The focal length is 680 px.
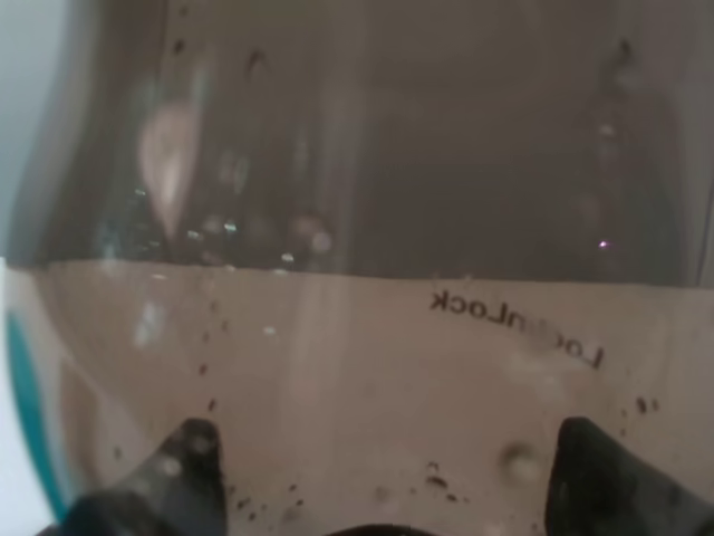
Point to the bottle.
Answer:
(369,223)

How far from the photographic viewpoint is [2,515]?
0.715 ft
